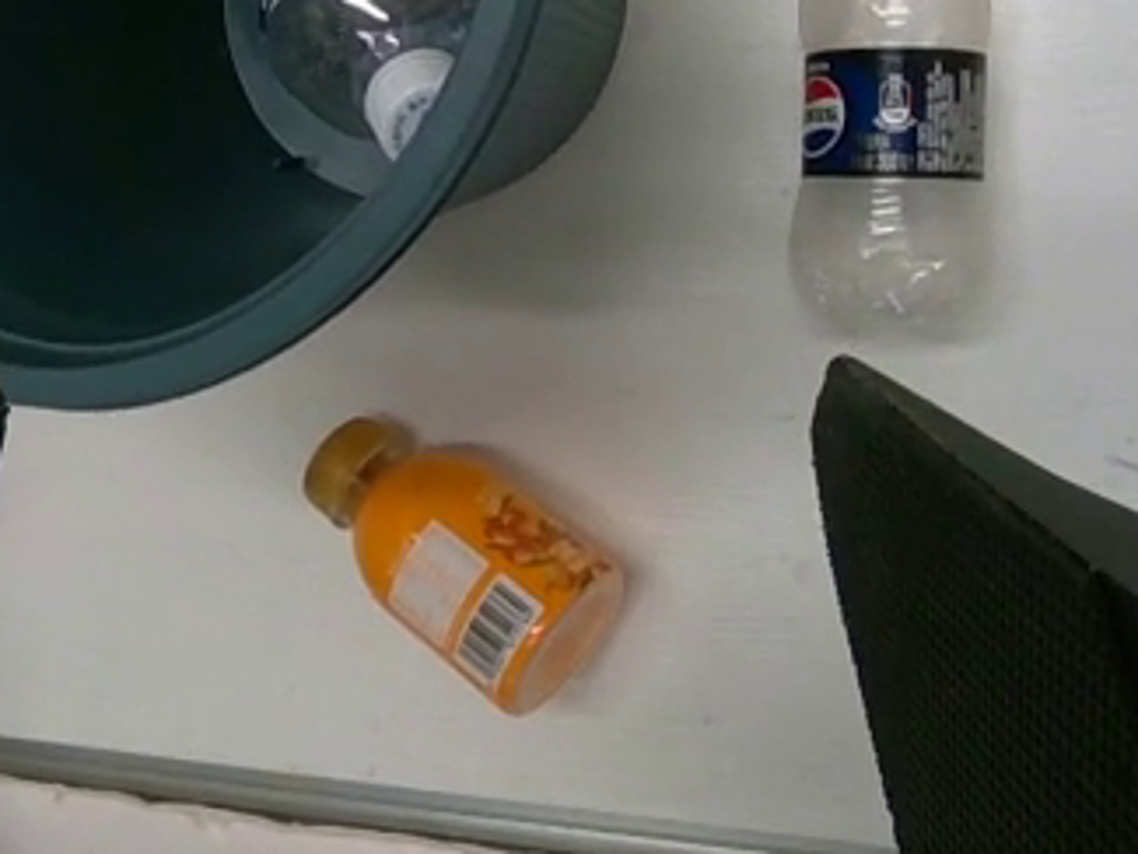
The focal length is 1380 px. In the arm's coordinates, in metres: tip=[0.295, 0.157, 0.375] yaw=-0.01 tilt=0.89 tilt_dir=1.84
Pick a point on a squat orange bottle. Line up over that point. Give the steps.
Squat orange bottle: at (463, 554)
Going straight down, the gripper lands at: (774, 230)
Error right in the picture ≈ -0.095 m
Error up in the picture ≈ -0.110 m
Picture right, in the arm's axes = (cos(yaw), sin(yaw)) = (cos(-0.01), sin(-0.01)) = (1.000, -0.010)
Picture up, in the arm's axes = (-sin(yaw), cos(yaw)) = (0.010, 1.000)
Move = error right * picture right + error up * picture up = -0.095 * (1.000, -0.010) + (-0.110) * (0.010, 1.000) = (-0.096, -0.109) m
Goal = tip + move = (0.295, 0.157) + (-0.096, -0.109) = (0.199, 0.048) m
Length of the move = sqrt((-0.096)^2 + (-0.109)^2) = 0.145 m
Lined up before moving (within 0.02 m)? 0.145 >= 0.02, so no
